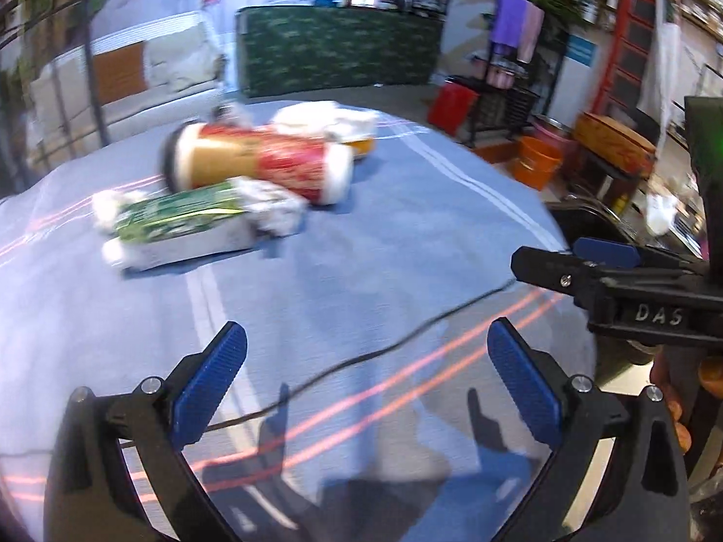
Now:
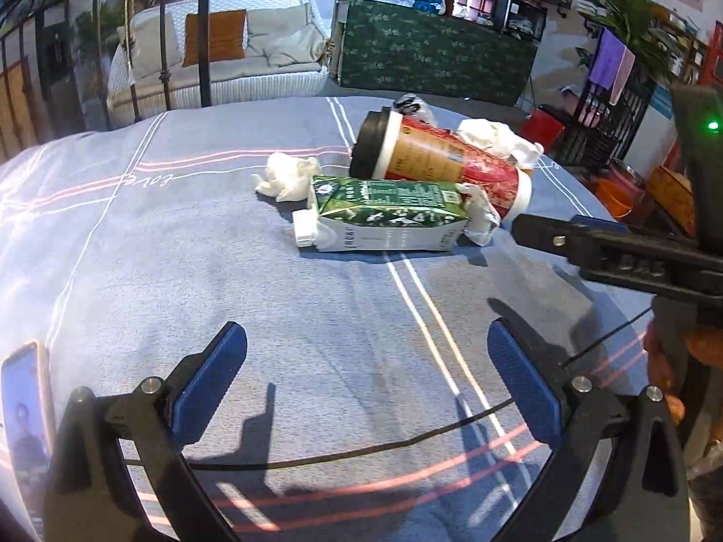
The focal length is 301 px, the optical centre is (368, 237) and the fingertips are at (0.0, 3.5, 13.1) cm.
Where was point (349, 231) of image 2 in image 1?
[146, 249]
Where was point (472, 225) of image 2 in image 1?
[263, 217]
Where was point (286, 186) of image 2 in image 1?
[105, 220]
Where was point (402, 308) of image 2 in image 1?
[188, 314]
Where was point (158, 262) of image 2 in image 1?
[35, 305]
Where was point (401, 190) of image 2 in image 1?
[181, 201]
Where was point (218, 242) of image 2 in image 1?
[71, 278]
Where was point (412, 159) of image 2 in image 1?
[208, 165]
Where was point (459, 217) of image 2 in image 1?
[234, 213]
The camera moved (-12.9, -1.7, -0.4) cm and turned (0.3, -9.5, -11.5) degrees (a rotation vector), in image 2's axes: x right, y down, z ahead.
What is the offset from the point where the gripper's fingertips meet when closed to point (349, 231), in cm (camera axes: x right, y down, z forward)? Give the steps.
In image 1: (146, 249)
Lens distortion: too large to triangulate
Estimated depth ≈ 21.9 cm
Right of the camera = (x - centre x) · depth / focal length = (349 - 368) · 21.9 / 301 = -1.4 cm
Down from the camera = (y - centre y) · depth / focal length = (231 - 237) · 21.9 / 301 = -0.4 cm
Offset = (right, down, depth) - fingertips = (-1.4, -0.4, 21.9) - (0.0, 3.5, 13.1) = (-1.4, -3.9, 8.8) cm
Would closing now pinch that exact spot? no
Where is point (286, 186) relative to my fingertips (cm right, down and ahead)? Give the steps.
In image 1: (105, 220)
Lens distortion: too large to triangulate
Estimated depth ≈ 23.7 cm
Right of the camera ≈ -6.7 cm
Down from the camera ≈ -4.2 cm
Offset = (right, down, depth) - fingertips = (-6.7, -4.2, 23.7) - (0.0, 3.5, 13.1) = (-6.7, -7.7, 10.6) cm
Would closing now pinch that exact spot? no
